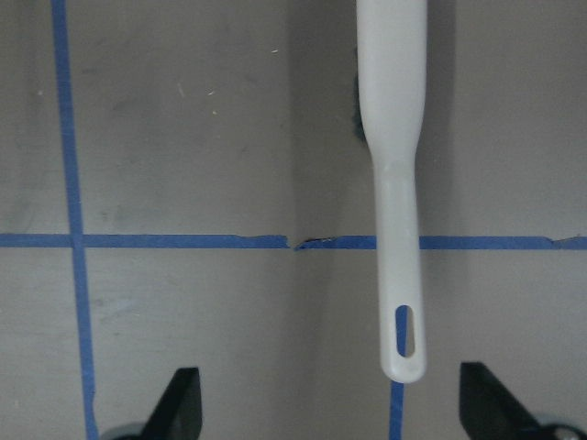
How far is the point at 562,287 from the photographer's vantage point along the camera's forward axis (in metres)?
0.31

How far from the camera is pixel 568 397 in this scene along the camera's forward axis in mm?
325

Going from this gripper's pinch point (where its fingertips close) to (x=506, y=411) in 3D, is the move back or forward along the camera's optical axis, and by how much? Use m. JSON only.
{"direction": "back", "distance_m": 0.047}

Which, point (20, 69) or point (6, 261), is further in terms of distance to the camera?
point (6, 261)

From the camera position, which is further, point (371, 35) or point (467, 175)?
point (467, 175)

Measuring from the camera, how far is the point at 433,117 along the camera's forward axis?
29.4cm

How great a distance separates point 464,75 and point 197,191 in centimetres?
20.1

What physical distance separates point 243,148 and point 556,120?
0.715ft

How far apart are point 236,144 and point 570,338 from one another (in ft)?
0.94

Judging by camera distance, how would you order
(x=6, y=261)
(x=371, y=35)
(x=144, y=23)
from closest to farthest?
(x=371, y=35) → (x=144, y=23) → (x=6, y=261)

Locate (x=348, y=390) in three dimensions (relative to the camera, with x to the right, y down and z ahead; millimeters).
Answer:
(41, 130, 327)

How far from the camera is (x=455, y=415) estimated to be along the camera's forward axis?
0.33m

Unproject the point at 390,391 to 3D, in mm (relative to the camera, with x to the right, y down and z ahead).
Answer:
(73, 131, 327)

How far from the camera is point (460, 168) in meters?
0.30

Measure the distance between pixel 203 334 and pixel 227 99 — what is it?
0.568ft

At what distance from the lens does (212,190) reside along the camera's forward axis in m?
0.30

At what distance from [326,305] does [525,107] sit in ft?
0.65

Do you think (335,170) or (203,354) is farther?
(203,354)

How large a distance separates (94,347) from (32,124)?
0.558ft

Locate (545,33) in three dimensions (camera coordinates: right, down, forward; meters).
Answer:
(0.168, -0.127, 0.285)

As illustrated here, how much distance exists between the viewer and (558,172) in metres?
0.30

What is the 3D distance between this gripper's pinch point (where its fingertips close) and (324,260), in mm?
154

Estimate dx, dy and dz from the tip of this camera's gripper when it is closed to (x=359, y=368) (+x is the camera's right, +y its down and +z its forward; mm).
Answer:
(37, 55, 164)

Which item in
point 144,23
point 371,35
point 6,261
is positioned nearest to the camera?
point 371,35

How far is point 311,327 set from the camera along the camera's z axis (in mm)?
319

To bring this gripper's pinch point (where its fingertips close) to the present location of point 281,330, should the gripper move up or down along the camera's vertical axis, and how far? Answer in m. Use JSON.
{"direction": "down", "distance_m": 0.024}

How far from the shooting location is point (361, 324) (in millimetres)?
319
